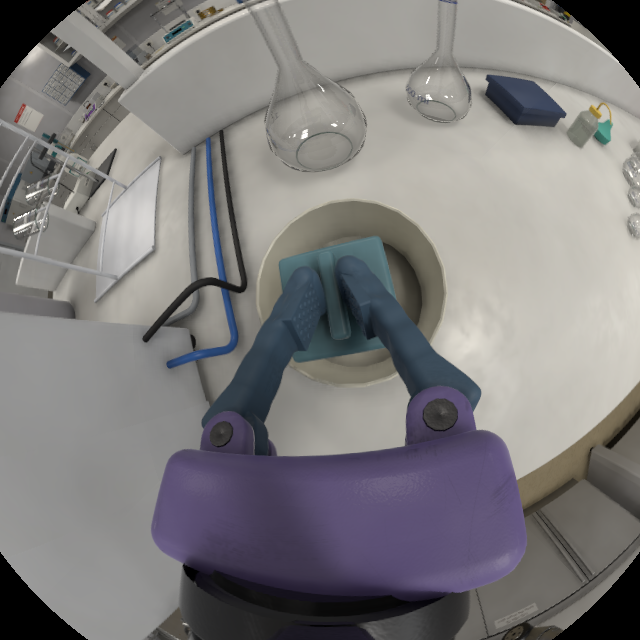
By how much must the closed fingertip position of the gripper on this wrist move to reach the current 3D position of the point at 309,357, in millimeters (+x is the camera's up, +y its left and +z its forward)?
(-45, 13, 14)

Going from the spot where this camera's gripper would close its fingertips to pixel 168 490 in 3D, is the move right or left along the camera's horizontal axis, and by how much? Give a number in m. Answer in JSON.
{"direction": "left", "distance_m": 0.044}

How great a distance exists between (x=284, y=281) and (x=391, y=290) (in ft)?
0.23

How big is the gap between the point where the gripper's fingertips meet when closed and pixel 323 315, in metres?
0.02

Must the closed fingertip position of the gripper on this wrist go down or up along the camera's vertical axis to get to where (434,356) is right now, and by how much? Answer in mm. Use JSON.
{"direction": "down", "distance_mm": 33}

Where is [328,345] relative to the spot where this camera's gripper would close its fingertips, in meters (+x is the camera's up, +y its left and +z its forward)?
(-0.037, 0.001, 0.011)

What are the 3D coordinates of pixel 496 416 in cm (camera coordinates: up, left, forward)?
(-11.0, -20.1, 20.3)

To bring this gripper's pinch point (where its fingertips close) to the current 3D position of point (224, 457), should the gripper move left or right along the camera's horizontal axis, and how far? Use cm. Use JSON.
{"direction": "left", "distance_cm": 2.9}

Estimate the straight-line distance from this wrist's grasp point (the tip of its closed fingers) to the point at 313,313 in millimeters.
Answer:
23

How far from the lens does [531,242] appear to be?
0.20 metres

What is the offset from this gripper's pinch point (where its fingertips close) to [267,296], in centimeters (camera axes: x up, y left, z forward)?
(0.0, 5.5, 8.1)

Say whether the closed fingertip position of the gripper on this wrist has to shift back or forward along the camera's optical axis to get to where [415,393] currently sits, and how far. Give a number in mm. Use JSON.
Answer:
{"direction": "back", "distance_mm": 69}

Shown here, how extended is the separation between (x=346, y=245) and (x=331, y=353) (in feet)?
0.23

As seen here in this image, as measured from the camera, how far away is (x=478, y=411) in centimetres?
21.0

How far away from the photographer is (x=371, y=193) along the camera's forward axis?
256 millimetres

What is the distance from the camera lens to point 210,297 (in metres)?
0.30

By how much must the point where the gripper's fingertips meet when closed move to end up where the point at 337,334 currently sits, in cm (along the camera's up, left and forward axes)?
(-2.9, -0.3, -0.7)

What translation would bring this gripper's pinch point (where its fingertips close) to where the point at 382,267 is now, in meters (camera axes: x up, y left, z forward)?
(0.011, -0.032, 0.007)

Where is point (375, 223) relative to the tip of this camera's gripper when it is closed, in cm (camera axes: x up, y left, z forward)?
(7.3, -4.8, 8.2)
